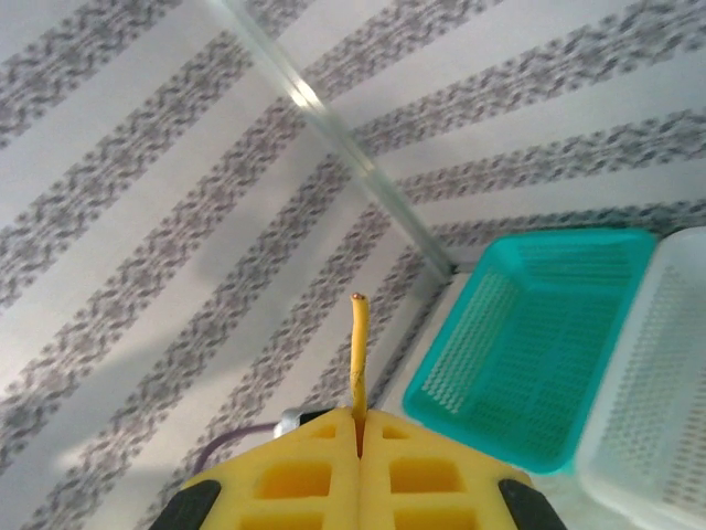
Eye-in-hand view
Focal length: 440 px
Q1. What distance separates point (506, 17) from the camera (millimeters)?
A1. 501 millimeters

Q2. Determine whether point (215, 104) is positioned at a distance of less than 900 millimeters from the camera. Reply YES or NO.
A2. YES

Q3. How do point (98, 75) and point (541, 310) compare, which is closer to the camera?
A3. point (98, 75)

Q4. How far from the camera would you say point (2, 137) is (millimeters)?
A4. 553 millimeters

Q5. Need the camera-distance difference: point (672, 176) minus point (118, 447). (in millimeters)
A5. -100 millimeters

